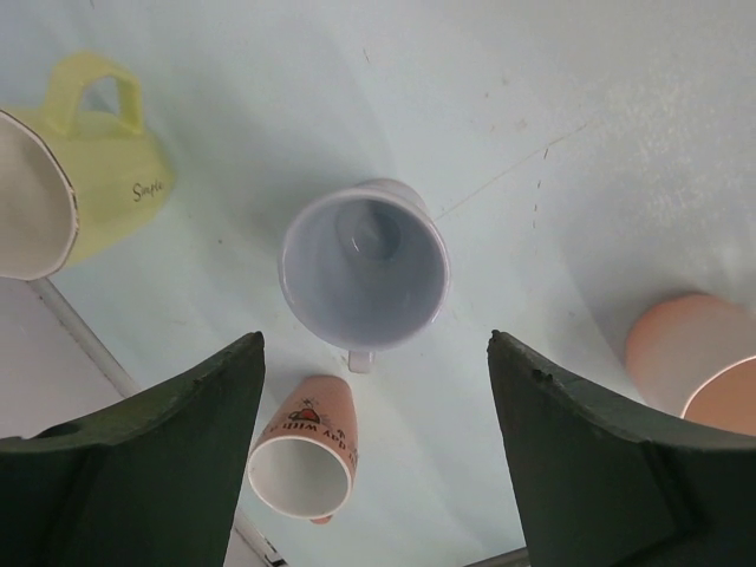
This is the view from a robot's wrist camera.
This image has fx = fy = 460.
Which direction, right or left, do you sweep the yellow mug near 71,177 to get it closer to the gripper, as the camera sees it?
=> right
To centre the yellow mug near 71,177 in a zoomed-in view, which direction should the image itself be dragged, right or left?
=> right
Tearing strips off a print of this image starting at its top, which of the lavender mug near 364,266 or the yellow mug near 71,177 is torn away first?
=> the yellow mug
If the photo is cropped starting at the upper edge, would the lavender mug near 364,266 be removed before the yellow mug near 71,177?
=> no
